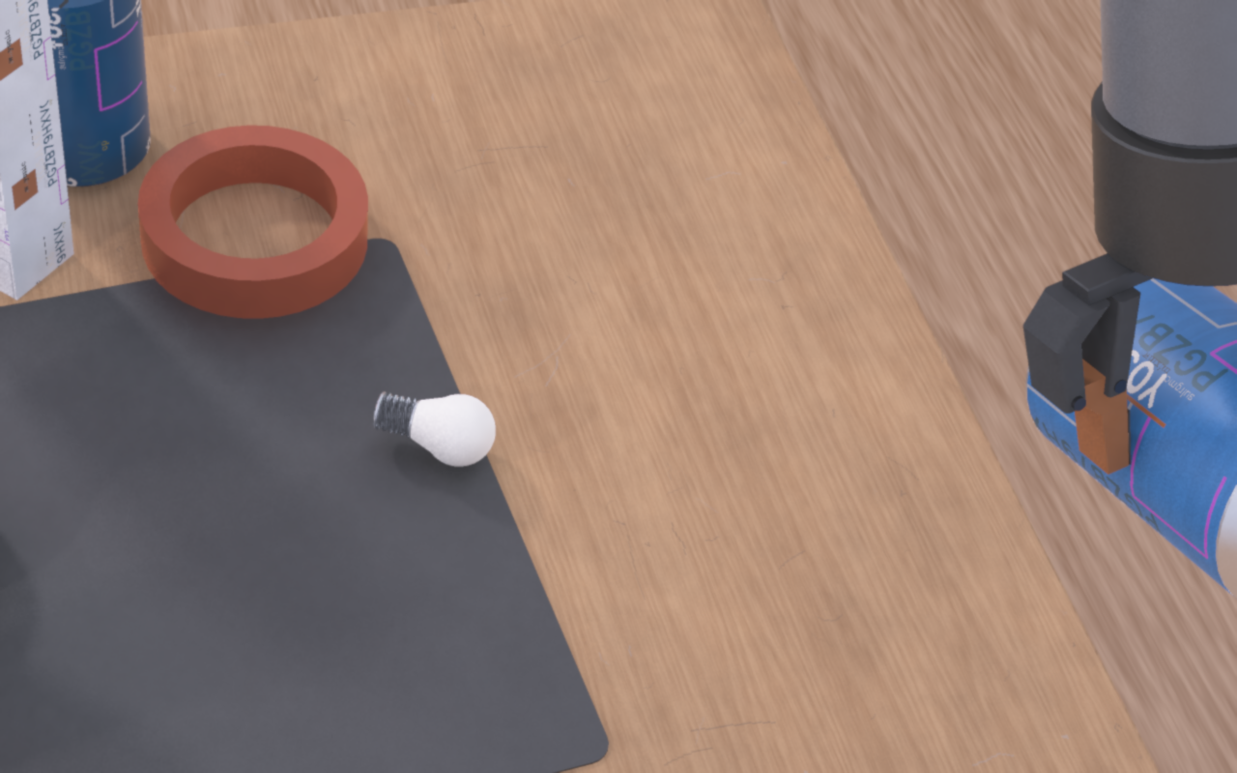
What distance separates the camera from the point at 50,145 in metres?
1.026

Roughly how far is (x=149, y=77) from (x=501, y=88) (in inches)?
6.86

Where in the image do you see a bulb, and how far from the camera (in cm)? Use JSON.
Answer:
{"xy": [440, 425], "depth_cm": 99.6}

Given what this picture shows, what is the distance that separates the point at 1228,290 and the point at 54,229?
1.522m

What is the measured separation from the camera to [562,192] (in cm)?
114.1

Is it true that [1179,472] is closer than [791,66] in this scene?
Yes

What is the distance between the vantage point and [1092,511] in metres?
2.107

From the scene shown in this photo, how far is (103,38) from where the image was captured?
3.441 ft

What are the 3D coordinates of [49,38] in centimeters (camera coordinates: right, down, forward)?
(-23.8, -14.6, 98.9)

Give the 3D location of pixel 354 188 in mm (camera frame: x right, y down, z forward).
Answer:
(-122, -91, 1093)

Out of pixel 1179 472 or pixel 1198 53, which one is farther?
pixel 1179 472

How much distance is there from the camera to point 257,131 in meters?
1.113

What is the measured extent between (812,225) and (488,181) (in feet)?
0.518

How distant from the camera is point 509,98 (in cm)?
118.5

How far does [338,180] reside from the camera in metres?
1.096

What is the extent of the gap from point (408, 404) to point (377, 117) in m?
0.212

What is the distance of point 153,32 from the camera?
7.991 ft

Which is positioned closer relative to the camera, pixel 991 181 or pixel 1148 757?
pixel 1148 757
